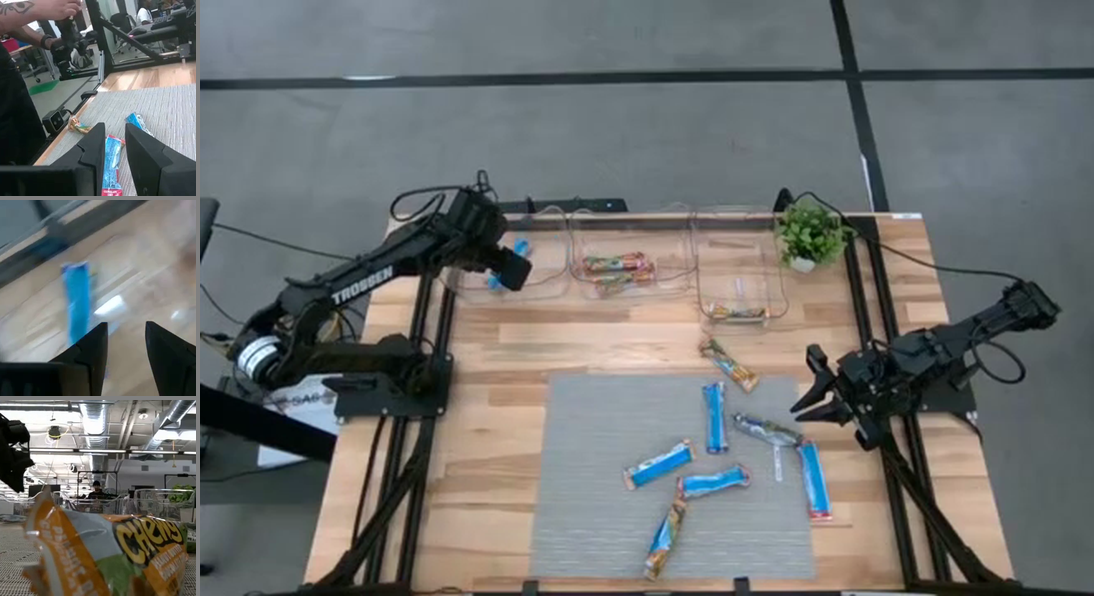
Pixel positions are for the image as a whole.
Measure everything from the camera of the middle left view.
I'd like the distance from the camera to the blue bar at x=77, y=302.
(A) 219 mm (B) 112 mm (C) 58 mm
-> A
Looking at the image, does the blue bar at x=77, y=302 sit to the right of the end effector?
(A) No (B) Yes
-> A
